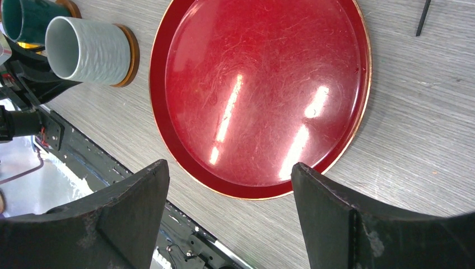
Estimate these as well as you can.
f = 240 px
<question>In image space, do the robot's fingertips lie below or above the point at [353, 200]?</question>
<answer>above</answer>
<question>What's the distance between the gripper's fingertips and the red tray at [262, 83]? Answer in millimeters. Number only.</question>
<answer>186</answer>
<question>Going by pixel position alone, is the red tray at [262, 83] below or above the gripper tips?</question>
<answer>above</answer>
